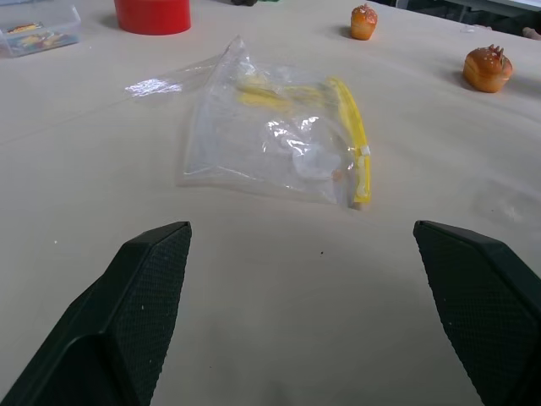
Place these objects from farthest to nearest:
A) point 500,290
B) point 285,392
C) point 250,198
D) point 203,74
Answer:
point 203,74 → point 250,198 → point 285,392 → point 500,290

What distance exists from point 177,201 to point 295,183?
8.2 cm

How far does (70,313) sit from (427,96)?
16.15 inches

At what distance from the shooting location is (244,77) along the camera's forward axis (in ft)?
1.167

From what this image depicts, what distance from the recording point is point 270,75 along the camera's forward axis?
1.200 feet

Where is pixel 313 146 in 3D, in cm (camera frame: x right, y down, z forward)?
(3.4, -5.0, 27.3)

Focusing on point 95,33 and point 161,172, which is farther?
point 95,33

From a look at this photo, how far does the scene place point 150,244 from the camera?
0.075 meters

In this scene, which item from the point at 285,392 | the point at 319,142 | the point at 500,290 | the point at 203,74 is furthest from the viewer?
the point at 203,74

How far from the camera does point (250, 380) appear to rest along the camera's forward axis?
13.2cm

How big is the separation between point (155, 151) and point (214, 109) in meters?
0.078

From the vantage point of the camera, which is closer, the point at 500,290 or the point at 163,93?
the point at 500,290

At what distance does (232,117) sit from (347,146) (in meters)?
0.104

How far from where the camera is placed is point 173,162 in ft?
0.801

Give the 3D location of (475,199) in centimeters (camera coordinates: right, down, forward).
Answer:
(15.1, -0.6, 24.4)

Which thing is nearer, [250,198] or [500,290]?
[500,290]

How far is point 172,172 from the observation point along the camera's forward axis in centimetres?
23.6

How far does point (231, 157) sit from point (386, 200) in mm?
118

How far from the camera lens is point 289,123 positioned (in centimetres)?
29.6

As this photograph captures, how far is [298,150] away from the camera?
0.877ft

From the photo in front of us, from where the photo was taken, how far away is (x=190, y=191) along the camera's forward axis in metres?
0.223

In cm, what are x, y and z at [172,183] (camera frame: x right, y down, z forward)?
(-6.8, -1.6, 22.8)

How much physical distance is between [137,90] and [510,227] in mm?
337
